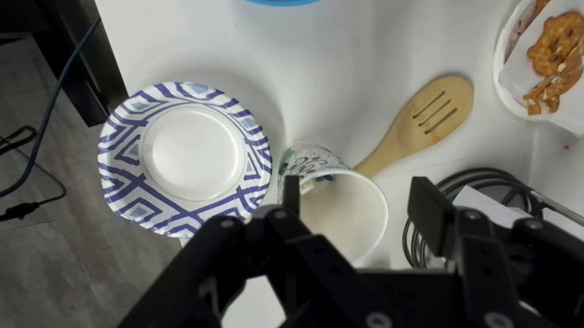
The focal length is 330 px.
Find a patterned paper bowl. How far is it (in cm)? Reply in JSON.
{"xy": [194, 152], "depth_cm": 33.0}
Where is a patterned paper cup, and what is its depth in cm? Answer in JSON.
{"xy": [340, 209], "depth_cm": 33.4}
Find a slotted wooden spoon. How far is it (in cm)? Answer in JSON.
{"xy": [408, 130], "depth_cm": 36.5}
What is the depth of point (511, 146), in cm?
39.8
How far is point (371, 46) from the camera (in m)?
0.33
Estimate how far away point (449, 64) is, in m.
0.35
